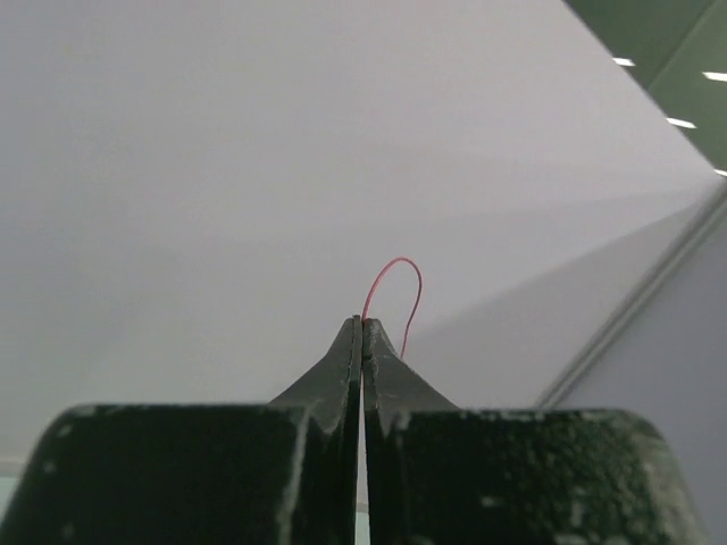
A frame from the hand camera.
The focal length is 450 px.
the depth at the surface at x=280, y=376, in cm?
71.8 cm
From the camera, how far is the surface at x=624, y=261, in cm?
83.2 cm
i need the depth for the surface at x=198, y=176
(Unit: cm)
53.1 cm
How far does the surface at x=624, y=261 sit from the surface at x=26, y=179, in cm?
93.0 cm
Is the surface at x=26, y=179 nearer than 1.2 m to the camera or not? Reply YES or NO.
YES
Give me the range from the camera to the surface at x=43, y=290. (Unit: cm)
54.2 cm
